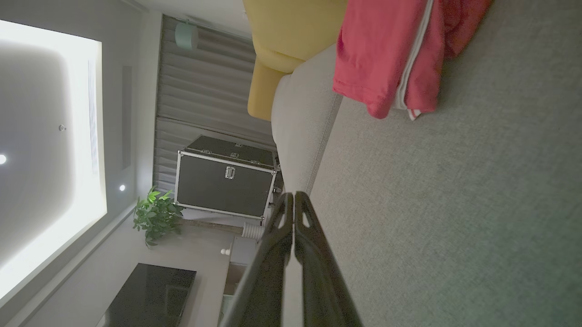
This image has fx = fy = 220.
> How much deeper does the dark flight case @ (225,177) sit in the image than the garment @ (386,54)? A rough figure will do. Spell it out.
Two hundred fifty-five centimetres.
> Estimate the camera's range to pixel (143,80). A rough figure will do. Spell it out.
Three hundred eighteen centimetres.
> depth of the plant @ (154,213)
A rough figure will do. Spell it out.
Three hundred four centimetres.
> Depth-wise, pixel (92,213) or pixel (194,123): which comes first?
Pixel (92,213).
> How much distance separates the camera from pixel (489,160)? A rough figure will do. Spell it out.
Twelve centimetres.
> Which is farther away in this picture, pixel (216,146) or pixel (495,246)?
Pixel (216,146).
